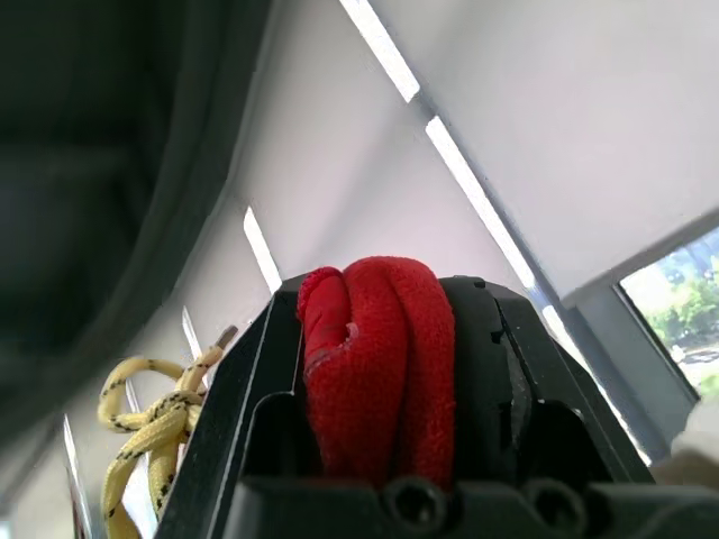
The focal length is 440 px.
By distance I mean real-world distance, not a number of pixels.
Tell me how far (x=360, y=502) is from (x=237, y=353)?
0.028m

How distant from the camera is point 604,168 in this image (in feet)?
2.829

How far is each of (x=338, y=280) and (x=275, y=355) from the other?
0.017 meters

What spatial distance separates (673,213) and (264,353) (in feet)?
3.100

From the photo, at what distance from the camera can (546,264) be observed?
1.014 m

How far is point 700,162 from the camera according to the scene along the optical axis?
2.449 ft

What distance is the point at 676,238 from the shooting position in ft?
2.651

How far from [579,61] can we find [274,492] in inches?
39.42

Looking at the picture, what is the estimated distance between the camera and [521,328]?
0.227 ft

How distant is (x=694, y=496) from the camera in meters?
0.054

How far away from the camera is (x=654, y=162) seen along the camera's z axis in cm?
79.8

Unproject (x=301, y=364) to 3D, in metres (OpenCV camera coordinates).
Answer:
(-0.009, 0.014, 0.064)

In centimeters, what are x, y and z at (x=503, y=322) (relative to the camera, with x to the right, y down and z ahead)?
(2.3, 0.9, 7.1)

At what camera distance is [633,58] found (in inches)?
30.68

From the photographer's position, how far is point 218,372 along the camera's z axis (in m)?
0.065

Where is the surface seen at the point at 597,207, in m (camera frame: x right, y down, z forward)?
(0.484, -0.130, 0.893)

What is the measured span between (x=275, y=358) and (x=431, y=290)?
2.6cm

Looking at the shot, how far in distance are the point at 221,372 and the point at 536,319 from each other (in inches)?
1.98
